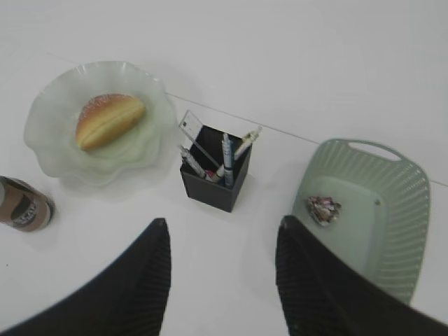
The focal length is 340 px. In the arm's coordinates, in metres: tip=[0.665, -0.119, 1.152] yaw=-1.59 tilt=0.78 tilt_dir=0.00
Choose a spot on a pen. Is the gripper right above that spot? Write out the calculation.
Pen: pixel (226, 141)
Where the gripper would land: (221, 268)
Error right in the image ~ 0.007 m
Error up in the image ~ 0.140 m
Image right, in the arm's axes = (cos(yaw), sin(yaw)) = (cos(-1.59), sin(-1.59)) = (-0.019, -1.000)
Image up, in the arm's axes = (-sin(yaw), cos(yaw)) = (1.000, -0.019)
Move = error right * image right + error up * image up = 0.007 * (-0.019, -1.000) + 0.140 * (1.000, -0.019) = (0.140, -0.010) m
Target = tip + move = (0.665, -0.119) + (0.140, -0.010) = (0.805, -0.129) m
Length of the move = sqrt(0.140**2 + (-0.010)**2) = 0.140 m
Lined up (within 0.02 m)? 0.140 >= 0.02, so no
